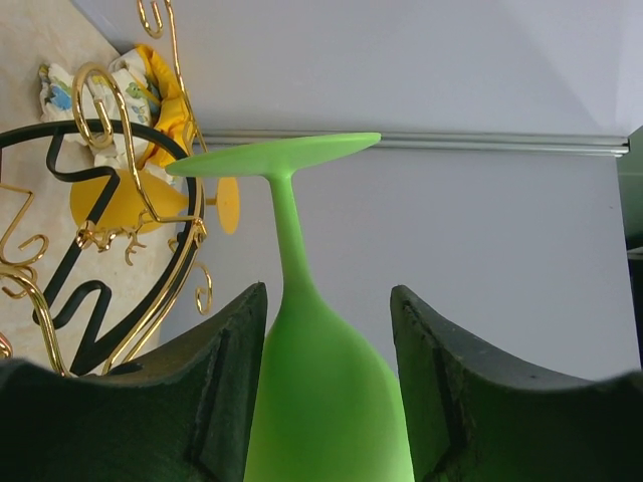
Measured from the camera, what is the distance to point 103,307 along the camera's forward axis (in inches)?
10.25

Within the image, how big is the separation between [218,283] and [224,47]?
47.3 cm

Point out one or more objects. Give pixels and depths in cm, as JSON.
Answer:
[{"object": "bowl", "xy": [326, 402], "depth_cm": 12.1}]

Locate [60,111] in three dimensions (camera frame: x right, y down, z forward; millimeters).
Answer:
(-328, -160, 478)

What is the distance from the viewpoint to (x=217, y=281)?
34.05 inches

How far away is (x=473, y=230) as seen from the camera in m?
0.833

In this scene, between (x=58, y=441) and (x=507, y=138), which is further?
(x=507, y=138)

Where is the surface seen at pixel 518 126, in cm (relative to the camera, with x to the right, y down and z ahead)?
(40.3, -24.2, 81.6)

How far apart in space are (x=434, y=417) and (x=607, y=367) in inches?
34.28

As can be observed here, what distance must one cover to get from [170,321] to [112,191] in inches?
23.23

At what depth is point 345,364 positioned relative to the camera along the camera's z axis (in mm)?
128

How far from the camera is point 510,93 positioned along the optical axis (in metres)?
0.713

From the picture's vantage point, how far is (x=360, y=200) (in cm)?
87.1

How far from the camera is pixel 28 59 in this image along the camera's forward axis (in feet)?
1.528

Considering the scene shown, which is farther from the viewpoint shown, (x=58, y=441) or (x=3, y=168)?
(x=3, y=168)

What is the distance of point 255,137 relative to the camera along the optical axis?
907mm

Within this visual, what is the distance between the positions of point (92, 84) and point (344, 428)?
0.594 metres

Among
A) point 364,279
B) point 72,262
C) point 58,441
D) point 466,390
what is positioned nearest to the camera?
point 58,441
